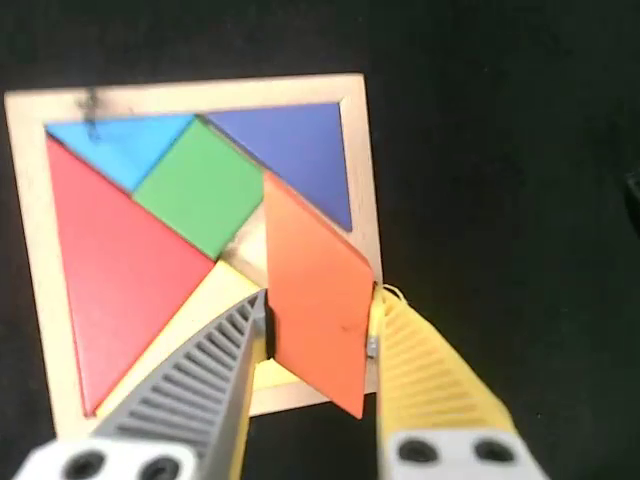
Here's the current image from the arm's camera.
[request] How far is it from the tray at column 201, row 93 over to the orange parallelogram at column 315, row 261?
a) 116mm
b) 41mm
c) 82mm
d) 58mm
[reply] c) 82mm
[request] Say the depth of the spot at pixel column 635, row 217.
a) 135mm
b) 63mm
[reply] a) 135mm
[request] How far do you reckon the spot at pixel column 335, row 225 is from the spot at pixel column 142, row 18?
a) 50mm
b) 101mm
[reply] b) 101mm
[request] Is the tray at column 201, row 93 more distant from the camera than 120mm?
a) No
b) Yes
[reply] b) Yes
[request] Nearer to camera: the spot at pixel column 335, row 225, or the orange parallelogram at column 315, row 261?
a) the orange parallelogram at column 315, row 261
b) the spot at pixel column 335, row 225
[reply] a) the orange parallelogram at column 315, row 261
